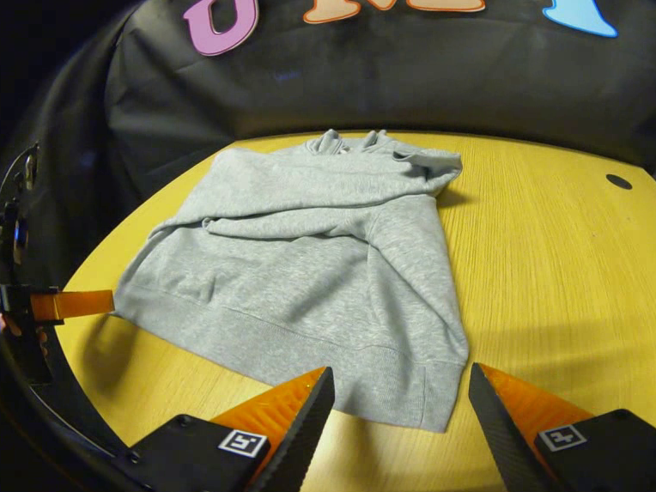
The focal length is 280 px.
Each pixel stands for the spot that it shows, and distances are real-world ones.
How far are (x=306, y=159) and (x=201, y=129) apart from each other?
51.4cm

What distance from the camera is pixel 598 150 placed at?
343 millimetres

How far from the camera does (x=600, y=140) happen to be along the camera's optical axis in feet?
1.067

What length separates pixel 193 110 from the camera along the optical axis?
0.668m

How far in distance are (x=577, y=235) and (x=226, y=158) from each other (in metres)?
0.564

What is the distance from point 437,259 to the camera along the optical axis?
21.7 centimetres

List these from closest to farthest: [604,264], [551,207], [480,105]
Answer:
1. [604,264]
2. [551,207]
3. [480,105]

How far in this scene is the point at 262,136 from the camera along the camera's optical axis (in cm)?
70.7

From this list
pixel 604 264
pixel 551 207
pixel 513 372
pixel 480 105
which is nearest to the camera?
pixel 513 372

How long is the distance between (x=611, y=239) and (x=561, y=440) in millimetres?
309

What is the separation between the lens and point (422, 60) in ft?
1.358

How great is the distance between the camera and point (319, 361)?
0.185m

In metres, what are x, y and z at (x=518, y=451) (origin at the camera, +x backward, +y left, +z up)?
(-0.050, -0.057, -0.080)

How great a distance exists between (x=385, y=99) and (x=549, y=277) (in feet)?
1.683

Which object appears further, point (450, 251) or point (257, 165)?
point (257, 165)

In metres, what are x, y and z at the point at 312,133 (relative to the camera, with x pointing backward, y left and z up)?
(-0.632, 0.054, 0.312)

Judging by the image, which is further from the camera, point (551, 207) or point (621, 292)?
point (551, 207)

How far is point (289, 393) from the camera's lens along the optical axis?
4.61 inches

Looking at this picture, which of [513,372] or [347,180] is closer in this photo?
[513,372]

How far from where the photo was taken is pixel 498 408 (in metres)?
0.080

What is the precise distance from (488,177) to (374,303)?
282mm

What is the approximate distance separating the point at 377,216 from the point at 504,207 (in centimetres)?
15.7

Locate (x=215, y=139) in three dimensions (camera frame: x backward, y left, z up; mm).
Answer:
(-736, 364, 359)
